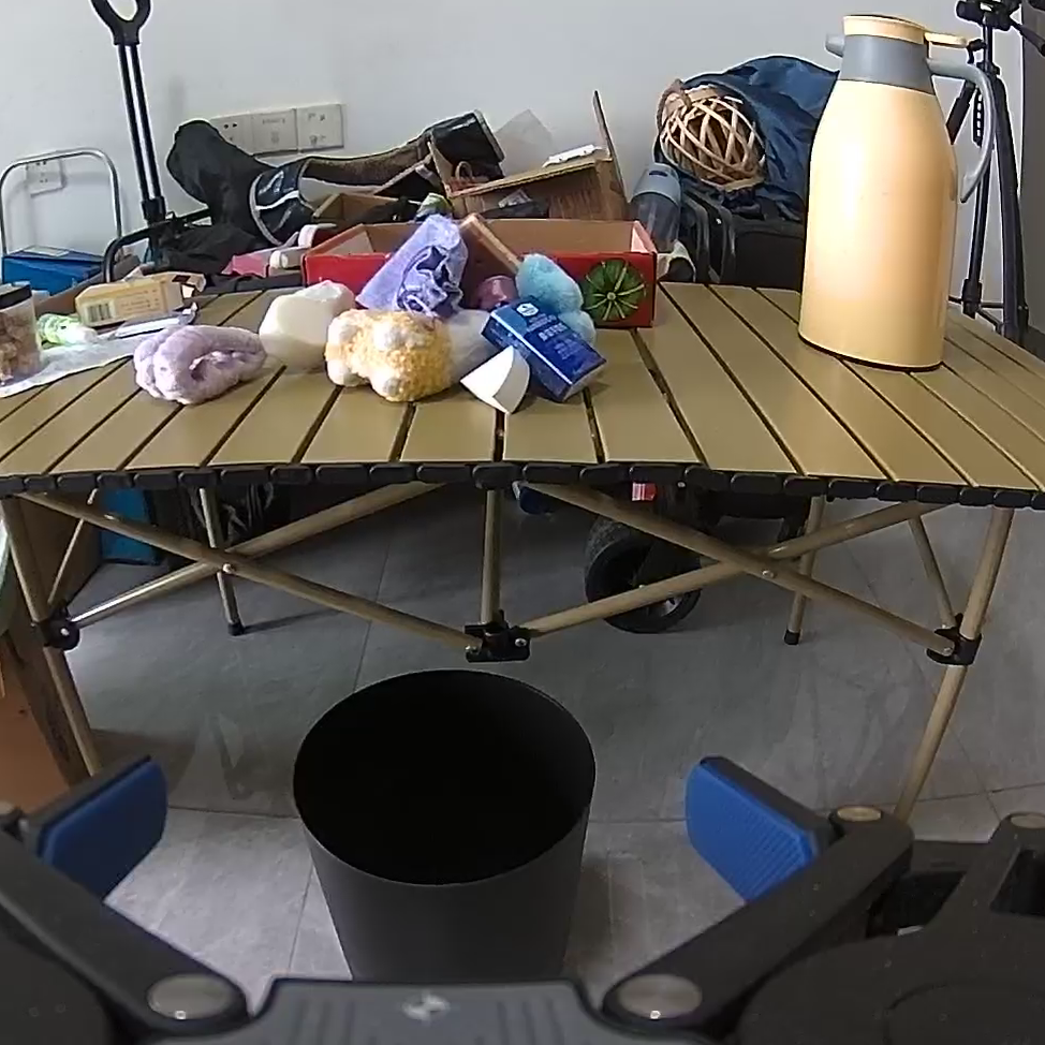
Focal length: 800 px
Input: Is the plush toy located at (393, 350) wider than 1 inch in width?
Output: yes
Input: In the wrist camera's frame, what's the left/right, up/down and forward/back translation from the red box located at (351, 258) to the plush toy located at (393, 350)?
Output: 2.0 inches to the right, 5.9 inches down and 7.5 inches back
